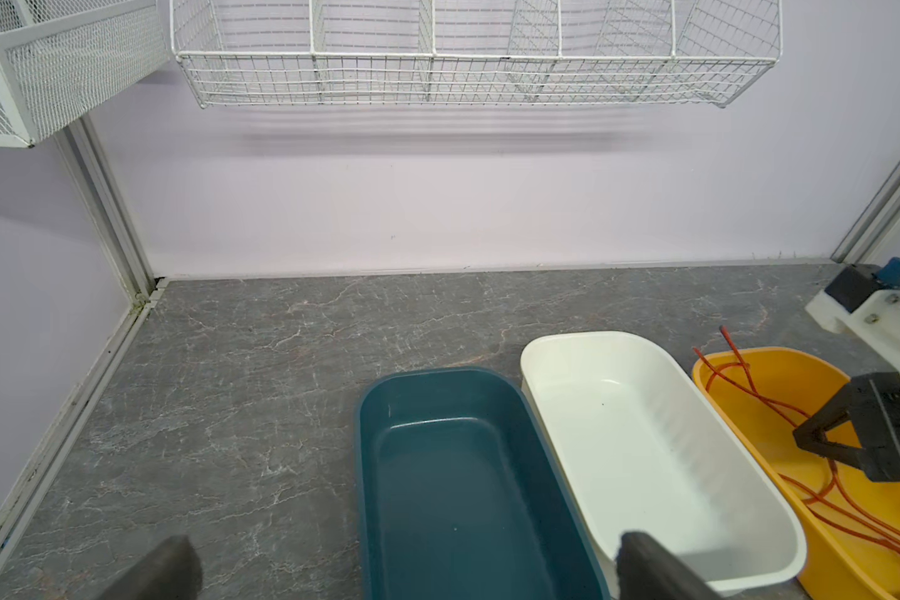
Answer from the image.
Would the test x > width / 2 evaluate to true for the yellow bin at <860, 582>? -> yes
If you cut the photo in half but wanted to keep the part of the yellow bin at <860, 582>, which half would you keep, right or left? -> right
